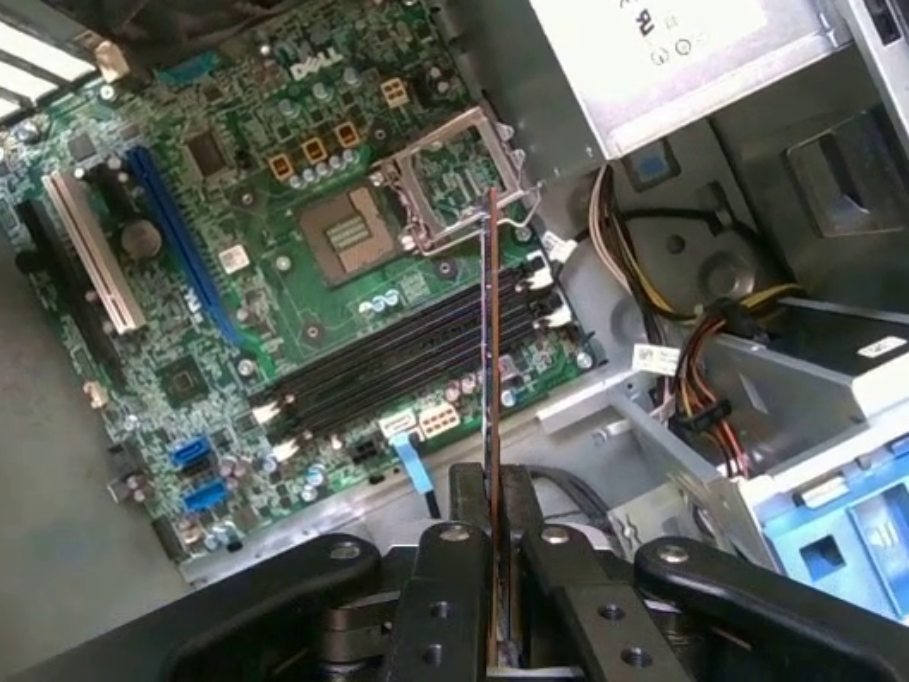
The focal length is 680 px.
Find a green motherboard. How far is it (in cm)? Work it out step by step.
Pixel: (253, 268)
Opposite edges: (70, 354), (519, 161)
Apparent size = √((519 - 70)² + (354 - 161)²) = 489 px
Actual size ≈ 24.9 cm
Distance = focal length × actual size / apparent size = 680 × 24.9 / 489 = 34.6 cm
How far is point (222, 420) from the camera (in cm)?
35.0
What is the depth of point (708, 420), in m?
0.326
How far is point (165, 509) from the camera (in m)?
0.352
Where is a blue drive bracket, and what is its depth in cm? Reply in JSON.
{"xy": [906, 536], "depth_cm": 20.2}
